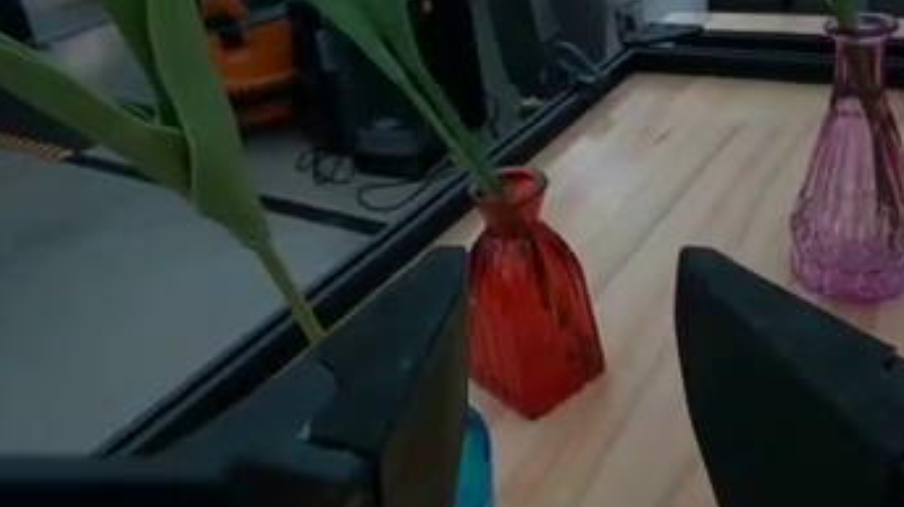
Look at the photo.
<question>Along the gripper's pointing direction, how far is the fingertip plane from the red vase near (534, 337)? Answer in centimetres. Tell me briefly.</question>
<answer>Around 24.8 cm forward.</answer>
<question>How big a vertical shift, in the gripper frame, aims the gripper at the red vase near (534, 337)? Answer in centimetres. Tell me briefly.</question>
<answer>Jog 16.6 cm down.</answer>
